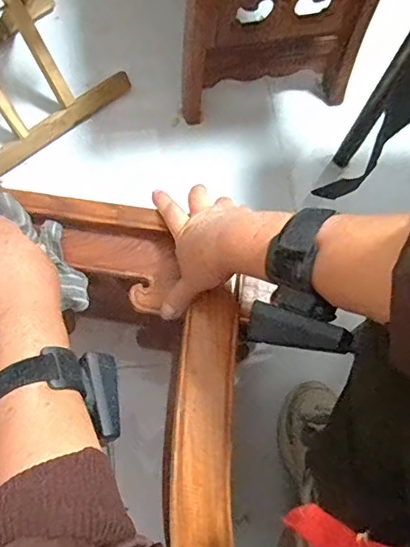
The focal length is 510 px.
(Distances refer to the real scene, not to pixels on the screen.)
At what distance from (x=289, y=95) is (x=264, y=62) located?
104 millimetres

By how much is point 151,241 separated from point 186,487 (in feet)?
0.765

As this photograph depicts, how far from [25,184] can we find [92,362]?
21.06 inches

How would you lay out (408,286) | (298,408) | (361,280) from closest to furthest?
(408,286) → (361,280) → (298,408)

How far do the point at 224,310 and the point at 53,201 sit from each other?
0.654 feet

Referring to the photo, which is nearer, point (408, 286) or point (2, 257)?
point (408, 286)

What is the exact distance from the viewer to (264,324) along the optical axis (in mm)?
389

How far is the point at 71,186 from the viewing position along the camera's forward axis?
86.4 centimetres

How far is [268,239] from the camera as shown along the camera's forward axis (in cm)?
37.2

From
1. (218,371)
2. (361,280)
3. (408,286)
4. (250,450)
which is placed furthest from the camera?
(250,450)

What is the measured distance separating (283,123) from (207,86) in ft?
0.579

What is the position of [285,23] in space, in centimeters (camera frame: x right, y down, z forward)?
(11.6, -36.9, 78.7)

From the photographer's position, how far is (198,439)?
45.1 cm

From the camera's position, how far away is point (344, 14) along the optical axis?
2.596 ft

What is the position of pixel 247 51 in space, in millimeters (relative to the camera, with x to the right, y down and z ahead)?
(63, -343, 815)

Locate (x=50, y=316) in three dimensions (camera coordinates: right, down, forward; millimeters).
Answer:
(-118, 33, 374)

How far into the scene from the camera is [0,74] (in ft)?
2.973

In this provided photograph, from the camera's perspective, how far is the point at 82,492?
26.6 centimetres

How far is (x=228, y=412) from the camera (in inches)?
18.13

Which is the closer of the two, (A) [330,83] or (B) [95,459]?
(B) [95,459]

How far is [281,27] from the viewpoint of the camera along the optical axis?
0.790m

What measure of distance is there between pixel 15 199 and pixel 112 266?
11.7cm

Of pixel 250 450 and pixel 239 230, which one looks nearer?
pixel 239 230
